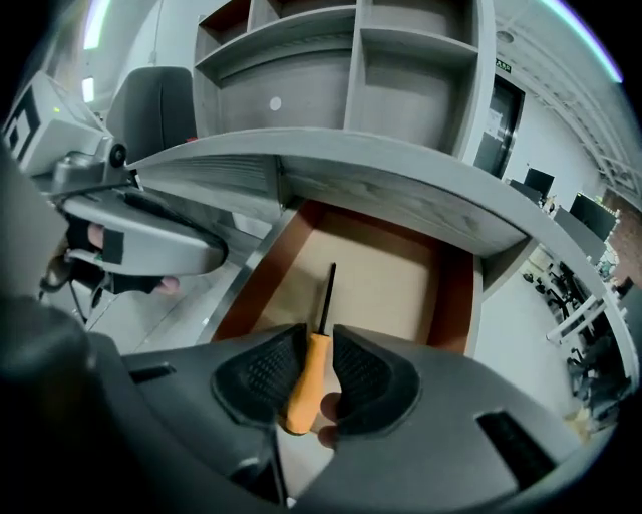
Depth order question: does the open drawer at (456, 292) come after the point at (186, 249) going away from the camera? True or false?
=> True.
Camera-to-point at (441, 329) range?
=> 0.116 m.
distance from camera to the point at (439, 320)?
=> 0.126 m.
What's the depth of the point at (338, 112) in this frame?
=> 0.351 m.
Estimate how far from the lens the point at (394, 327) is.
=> 0.139 m.
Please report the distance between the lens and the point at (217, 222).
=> 0.698 m.
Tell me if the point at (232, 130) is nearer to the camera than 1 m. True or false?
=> True.
